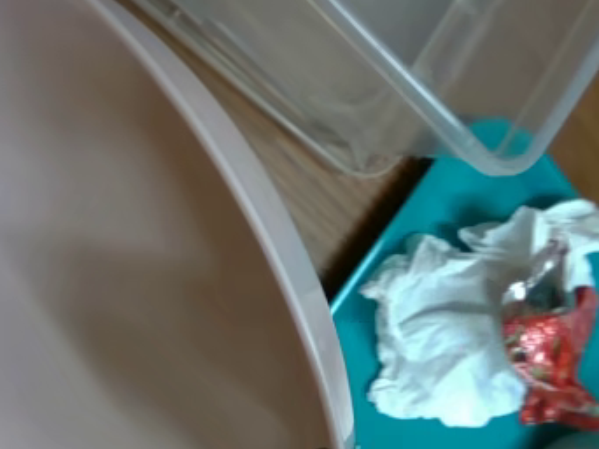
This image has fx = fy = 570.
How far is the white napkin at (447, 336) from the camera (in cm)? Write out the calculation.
Real size ≈ 12.8 cm
Edges: (399, 418), (523, 208)
Apparent size = sqrt((523 - 399)^2 + (418 - 208)^2) = 244 px
Distance = focal length * real size / apparent size = 570 * 12.8 / 244 = 29.9 cm
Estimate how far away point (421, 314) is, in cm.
29.8
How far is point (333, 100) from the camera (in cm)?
26.6
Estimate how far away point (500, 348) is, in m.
0.31
